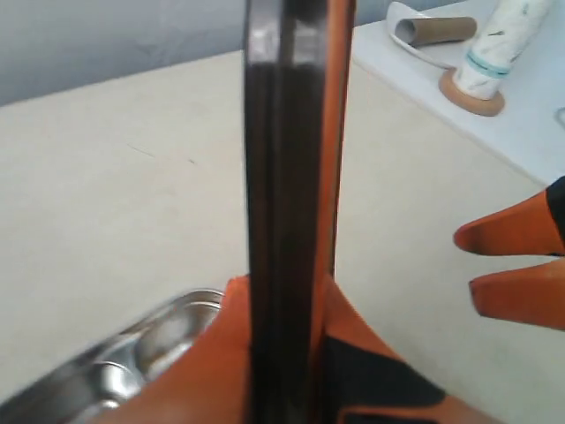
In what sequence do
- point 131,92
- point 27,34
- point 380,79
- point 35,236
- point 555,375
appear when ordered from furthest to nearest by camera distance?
point 380,79, point 131,92, point 27,34, point 555,375, point 35,236

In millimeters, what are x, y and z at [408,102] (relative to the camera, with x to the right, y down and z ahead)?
(227, -159, 778)

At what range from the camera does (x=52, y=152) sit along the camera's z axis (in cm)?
49.1

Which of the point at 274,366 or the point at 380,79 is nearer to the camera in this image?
the point at 274,366

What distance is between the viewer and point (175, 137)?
1.847 feet

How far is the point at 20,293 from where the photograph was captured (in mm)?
372

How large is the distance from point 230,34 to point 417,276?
1.690ft

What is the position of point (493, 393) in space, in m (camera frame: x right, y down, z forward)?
(0.202, 0.191, 0.416)

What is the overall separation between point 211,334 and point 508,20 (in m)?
0.771

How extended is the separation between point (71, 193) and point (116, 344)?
21.7 cm

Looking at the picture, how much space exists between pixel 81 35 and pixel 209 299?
42.5 centimetres

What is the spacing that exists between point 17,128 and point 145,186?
162mm

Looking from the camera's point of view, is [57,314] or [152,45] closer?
[57,314]

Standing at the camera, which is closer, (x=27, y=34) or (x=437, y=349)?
(x=437, y=349)

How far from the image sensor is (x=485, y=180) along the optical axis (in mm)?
666

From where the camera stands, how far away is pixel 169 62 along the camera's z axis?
706mm

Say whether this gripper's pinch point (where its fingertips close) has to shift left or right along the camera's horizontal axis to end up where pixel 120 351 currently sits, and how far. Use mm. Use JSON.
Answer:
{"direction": "left", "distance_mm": 112}

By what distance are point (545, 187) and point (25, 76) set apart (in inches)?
29.88

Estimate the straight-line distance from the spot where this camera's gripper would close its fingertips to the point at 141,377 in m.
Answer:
0.236

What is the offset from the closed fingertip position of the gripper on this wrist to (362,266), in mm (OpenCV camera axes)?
(90, 51, 370)

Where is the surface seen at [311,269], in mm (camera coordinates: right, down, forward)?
(5, 12, 70)

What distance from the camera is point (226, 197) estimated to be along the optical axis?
0.512 metres

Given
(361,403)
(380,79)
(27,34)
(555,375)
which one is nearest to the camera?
(361,403)

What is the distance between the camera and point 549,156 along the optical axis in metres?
0.741

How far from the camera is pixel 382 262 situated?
1.638ft

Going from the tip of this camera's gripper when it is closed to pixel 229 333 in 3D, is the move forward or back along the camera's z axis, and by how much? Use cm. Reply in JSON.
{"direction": "back", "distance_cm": 3.4}

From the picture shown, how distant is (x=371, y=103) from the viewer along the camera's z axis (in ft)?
2.442
